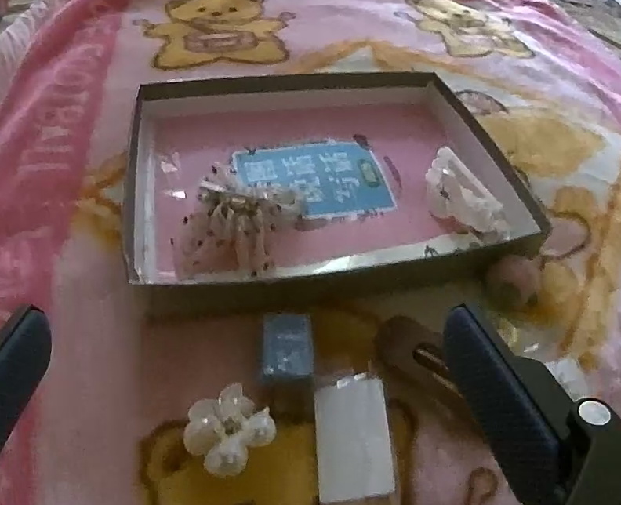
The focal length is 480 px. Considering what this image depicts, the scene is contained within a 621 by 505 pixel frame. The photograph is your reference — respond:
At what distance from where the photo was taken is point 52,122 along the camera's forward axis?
0.41 metres

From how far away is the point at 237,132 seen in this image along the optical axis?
422 millimetres

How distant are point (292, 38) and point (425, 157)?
0.814ft

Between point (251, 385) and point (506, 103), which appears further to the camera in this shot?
point (506, 103)

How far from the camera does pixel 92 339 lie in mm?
277

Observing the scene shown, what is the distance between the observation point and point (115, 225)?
1.117 feet

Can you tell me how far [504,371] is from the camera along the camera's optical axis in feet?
0.30

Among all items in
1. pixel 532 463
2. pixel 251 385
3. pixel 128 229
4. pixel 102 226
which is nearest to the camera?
pixel 532 463

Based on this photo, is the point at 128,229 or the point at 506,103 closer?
the point at 128,229

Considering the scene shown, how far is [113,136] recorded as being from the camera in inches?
15.93

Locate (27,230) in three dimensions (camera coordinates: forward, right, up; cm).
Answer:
(32.4, -21.5, 1.1)

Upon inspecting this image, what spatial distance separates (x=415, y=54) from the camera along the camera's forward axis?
1.863ft

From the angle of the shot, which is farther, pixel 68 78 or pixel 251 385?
pixel 68 78

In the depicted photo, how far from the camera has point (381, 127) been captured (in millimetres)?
452

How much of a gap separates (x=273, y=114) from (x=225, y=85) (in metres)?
0.05

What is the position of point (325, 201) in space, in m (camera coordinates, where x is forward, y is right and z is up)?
(0.378, 0.012, 0.040)

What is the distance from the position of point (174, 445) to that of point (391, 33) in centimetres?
56.5

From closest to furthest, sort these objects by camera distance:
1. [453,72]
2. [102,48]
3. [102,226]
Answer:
[102,226]
[102,48]
[453,72]

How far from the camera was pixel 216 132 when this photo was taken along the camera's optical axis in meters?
0.42

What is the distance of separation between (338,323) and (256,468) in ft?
0.35

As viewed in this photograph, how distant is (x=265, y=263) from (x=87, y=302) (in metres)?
0.12

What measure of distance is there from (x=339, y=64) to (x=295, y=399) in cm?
39.4

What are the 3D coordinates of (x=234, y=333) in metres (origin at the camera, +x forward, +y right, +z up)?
(0.295, -0.046, -0.051)
